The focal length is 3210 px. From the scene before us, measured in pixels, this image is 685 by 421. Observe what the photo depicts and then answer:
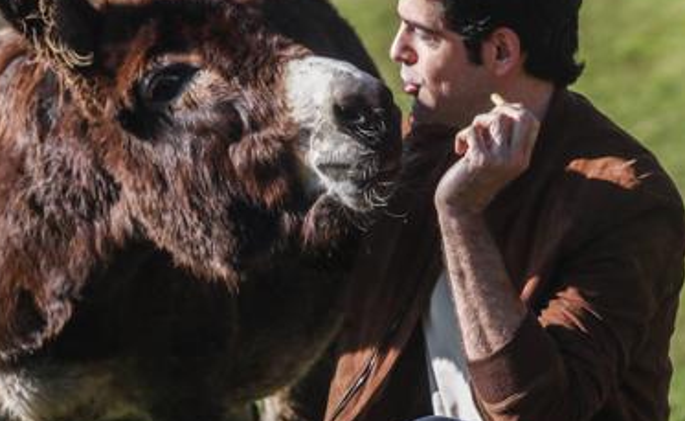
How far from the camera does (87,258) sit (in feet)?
26.7

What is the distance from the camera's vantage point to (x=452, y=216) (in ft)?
20.7

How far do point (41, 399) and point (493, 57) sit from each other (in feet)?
6.90

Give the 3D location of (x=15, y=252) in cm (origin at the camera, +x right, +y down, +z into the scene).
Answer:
(-84, 11, 826)

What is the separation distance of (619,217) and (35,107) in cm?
228

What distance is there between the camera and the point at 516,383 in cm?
621

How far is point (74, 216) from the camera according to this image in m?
8.18

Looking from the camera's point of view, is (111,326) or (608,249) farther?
(111,326)

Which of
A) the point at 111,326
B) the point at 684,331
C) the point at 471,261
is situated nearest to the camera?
the point at 471,261

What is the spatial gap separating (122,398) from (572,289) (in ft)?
7.80

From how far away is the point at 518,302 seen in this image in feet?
20.4

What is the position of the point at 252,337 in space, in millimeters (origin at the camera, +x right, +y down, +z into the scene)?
(-260, 366, 9270)

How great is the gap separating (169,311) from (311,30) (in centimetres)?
207

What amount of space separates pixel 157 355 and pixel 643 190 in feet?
7.23

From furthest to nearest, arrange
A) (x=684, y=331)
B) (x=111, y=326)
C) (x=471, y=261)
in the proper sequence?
1. (x=684, y=331)
2. (x=111, y=326)
3. (x=471, y=261)

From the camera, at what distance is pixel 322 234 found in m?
7.55

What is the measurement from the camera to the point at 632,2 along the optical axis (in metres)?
42.1

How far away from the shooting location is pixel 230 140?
7702mm

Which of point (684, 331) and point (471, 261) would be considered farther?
point (684, 331)

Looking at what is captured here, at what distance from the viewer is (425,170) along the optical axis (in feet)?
24.6

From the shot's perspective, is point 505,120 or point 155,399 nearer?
point 505,120

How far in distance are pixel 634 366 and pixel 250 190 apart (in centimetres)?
123

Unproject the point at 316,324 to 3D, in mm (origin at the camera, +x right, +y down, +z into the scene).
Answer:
(-77, 342, 9652)
